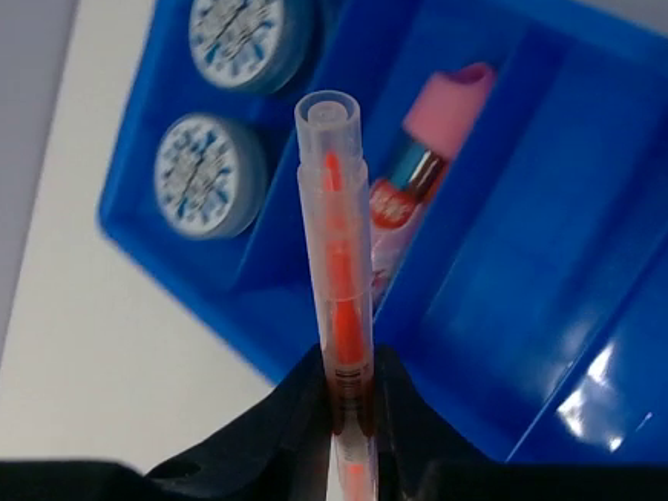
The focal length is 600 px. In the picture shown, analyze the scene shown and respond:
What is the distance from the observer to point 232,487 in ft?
0.22

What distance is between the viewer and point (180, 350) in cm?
44.5

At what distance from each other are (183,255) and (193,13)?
0.406 ft

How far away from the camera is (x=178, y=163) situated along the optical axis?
1.054 ft

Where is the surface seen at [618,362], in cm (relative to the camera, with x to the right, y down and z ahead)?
(13.2, 5.2, 26.8)

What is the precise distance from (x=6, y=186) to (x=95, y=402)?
193 mm

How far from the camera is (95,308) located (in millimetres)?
500

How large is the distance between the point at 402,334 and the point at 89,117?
319mm

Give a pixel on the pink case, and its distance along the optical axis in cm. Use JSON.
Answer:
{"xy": [412, 160], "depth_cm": 27.5}

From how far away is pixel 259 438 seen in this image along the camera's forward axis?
0.289 ft

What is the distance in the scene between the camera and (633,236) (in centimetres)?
26.1

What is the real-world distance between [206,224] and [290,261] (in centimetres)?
5.5

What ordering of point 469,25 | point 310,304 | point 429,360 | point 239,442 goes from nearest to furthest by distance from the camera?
point 239,442 → point 469,25 → point 429,360 → point 310,304

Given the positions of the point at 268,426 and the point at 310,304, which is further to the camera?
the point at 310,304

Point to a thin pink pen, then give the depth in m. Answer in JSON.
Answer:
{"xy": [336, 229], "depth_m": 0.105}

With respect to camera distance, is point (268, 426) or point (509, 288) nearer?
point (268, 426)

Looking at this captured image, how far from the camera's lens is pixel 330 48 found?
0.28m

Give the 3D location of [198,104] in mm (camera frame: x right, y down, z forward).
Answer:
(-71, -77, 329)

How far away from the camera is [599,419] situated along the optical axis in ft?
0.90
